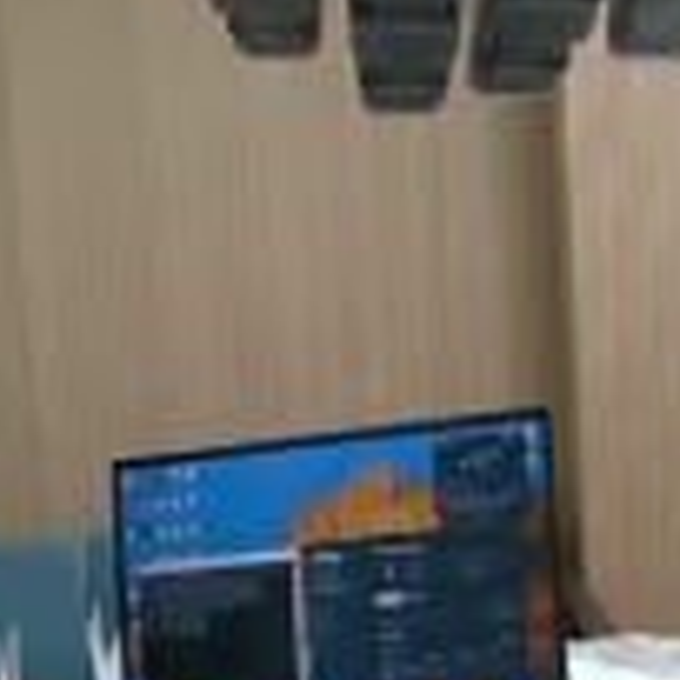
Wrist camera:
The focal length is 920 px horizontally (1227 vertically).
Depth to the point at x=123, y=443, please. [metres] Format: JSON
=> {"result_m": 2.73}
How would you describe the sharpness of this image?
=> Blurry and low in resolution
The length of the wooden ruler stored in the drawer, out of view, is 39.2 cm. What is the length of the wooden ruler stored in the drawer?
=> The wooden ruler is 39.2 cm long.
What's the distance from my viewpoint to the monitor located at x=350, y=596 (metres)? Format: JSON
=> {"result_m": 1.07}
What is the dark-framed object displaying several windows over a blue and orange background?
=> It is a computer screen that is switched on.
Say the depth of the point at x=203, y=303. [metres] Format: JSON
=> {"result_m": 2.74}
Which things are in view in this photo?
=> Dark gripper fingers, a screen, a wood-grain surface, a blue-grey object and a white object
